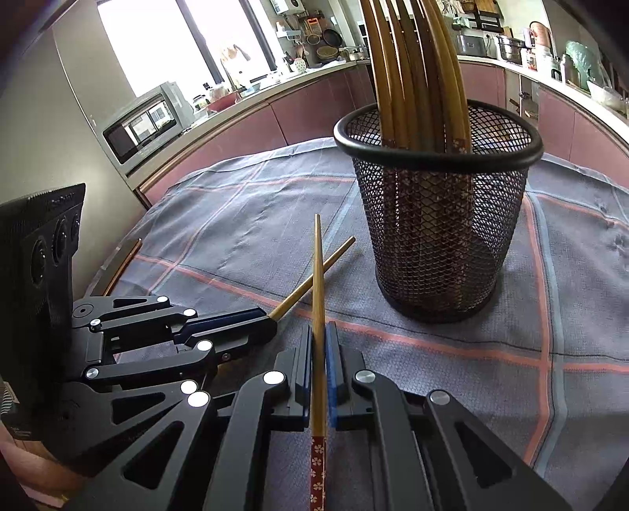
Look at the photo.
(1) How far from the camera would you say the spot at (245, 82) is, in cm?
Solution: roughly 127.5cm
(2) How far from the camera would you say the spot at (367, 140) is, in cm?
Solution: roughly 10.6cm
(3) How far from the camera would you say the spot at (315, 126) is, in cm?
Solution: roughly 128.6cm
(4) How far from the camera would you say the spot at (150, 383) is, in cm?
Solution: roughly 8.1cm
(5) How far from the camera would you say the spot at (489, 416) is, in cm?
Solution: roughly 7.6cm
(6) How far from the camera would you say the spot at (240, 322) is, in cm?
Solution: roughly 13.3cm
